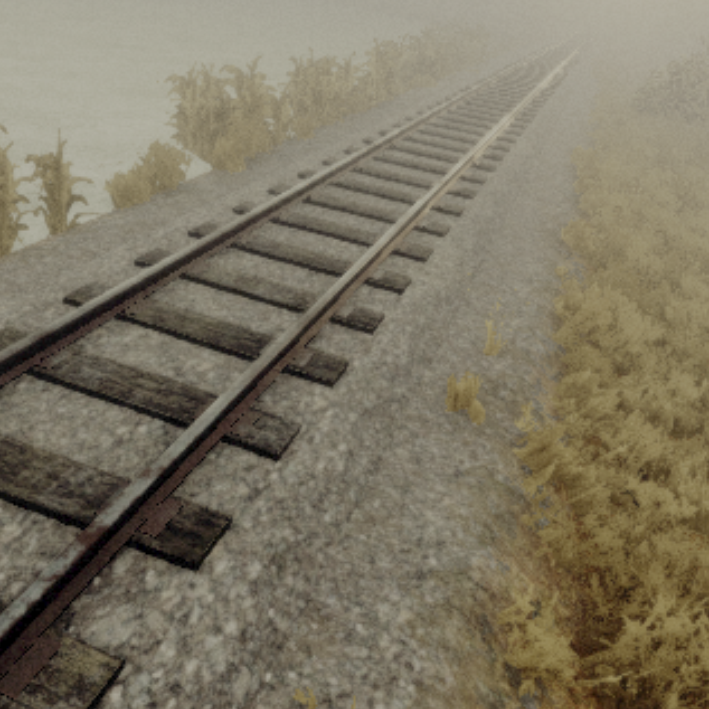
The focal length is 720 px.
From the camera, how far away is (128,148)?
1365 centimetres

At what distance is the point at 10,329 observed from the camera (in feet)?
18.5

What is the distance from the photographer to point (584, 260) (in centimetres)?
1029

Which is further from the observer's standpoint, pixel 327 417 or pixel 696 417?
pixel 696 417

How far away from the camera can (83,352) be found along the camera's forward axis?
5.53 metres

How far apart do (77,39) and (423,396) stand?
2468cm

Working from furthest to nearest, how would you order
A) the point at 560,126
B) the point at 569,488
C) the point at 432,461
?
1. the point at 560,126
2. the point at 569,488
3. the point at 432,461

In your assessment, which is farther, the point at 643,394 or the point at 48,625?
the point at 643,394

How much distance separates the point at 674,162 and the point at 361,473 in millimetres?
15557

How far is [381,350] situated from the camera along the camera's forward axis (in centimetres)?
632

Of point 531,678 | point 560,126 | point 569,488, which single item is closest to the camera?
point 531,678

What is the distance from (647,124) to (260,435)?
71.0 feet

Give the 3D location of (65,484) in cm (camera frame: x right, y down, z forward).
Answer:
(-165, 70, 435)

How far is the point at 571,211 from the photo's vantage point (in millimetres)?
12006

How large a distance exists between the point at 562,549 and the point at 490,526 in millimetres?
563

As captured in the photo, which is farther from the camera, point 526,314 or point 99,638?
point 526,314

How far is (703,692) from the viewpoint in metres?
4.30

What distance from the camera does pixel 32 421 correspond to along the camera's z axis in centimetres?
486

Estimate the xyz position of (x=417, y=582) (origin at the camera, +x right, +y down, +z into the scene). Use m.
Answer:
(0.37, 1.25, 4.37)

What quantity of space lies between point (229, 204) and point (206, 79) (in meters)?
6.74

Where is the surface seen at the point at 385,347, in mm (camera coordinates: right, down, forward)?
(284, -100, 6367)

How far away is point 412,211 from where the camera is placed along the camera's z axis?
355 inches
